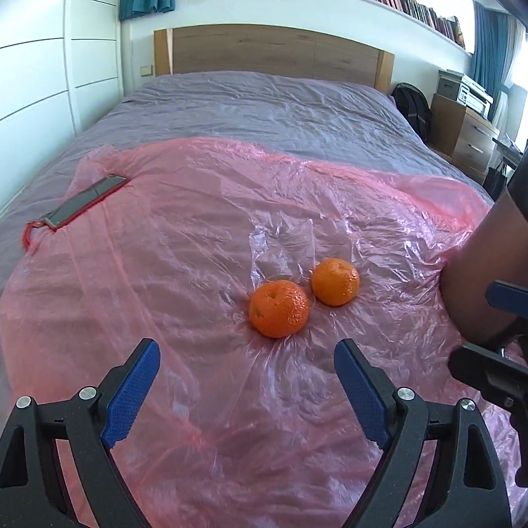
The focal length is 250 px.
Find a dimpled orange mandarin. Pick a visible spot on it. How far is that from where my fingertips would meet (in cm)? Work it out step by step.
Where the fingertips would meet: at (243, 338), depth ≈ 13.1 cm
Dimpled orange mandarin: at (278, 310), depth ≈ 18.1 cm
Ahead = object depth - fingertip depth = 18.1 - 13.1 = 5.0 cm
Right of the fingertips ≈ 2.6 cm
Down from the fingertips ≈ -0.7 cm
Total distance = sqrt(ahead^2 + right^2 + down^2) = sqrt(5.0^2 + 2.6^2 + (-0.7)^2) = 5.7 cm
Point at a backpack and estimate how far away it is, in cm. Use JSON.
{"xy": [411, 101], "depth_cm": 108.2}
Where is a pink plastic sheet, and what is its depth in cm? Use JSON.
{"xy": [246, 431], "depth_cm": 13.8}
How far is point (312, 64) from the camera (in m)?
1.09
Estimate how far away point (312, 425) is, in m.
0.14
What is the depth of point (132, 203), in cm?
29.7
